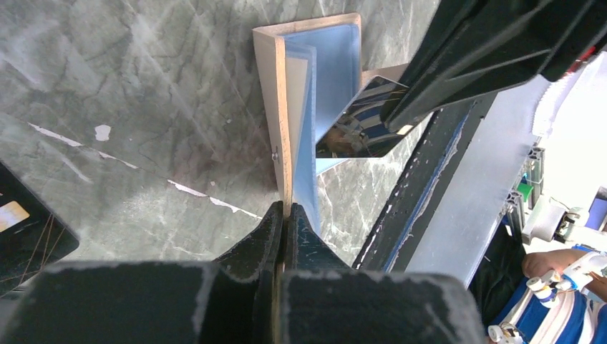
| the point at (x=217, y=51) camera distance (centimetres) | 15.4 |
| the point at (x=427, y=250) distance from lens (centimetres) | 44.6 |
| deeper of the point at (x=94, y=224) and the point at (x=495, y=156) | point at (x=495, y=156) |
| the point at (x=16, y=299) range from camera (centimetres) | 12.9 |
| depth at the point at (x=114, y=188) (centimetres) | 14.2 |
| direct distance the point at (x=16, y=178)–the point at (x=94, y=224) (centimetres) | 3.5 |
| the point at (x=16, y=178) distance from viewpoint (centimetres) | 11.7 |
